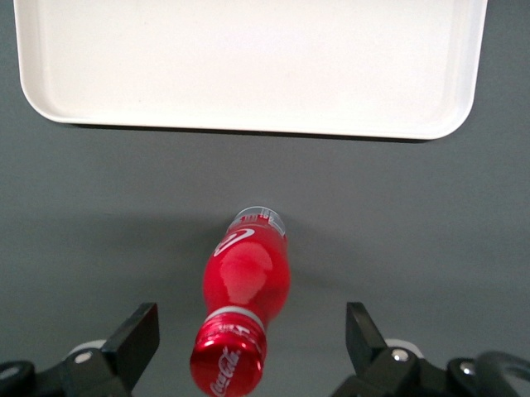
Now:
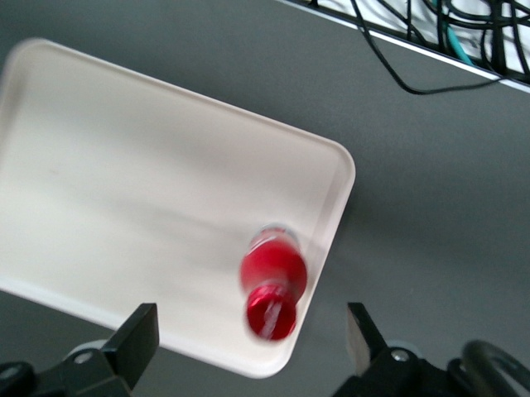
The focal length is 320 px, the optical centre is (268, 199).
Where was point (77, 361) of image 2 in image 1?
on the gripper
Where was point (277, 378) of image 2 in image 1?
[451, 141]
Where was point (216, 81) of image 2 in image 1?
out of view
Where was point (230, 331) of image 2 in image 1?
[379, 95]
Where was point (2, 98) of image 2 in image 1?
out of view
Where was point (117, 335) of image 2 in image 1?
on the gripper
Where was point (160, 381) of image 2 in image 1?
[305, 187]
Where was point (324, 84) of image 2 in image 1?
out of view
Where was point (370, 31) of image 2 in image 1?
out of view
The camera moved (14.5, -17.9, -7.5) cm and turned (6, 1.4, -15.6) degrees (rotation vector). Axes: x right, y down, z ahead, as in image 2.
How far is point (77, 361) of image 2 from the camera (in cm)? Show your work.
Match in image 1: it moves with the camera, so can't triangulate
Depth by eye ~ 9.6 cm
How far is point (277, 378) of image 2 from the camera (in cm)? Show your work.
Match in image 1: (451, 141)
Lens distortion: small
Corrected for the turn = (451, 141) rotated by (-6, -1.4, 15.6) degrees = (444, 224)
Shift in x = 444 - 277 = 167 px
Pixels from centre = 444 - 268 = 176 px
Depth = (focal length * move right - pixels from centre * move ahead) / shift = (320 * 14.5 - 176 * (-7.5)) / 167 = (4640 - (-1320)) / 167 = 5960 / 167 = 35.7 cm
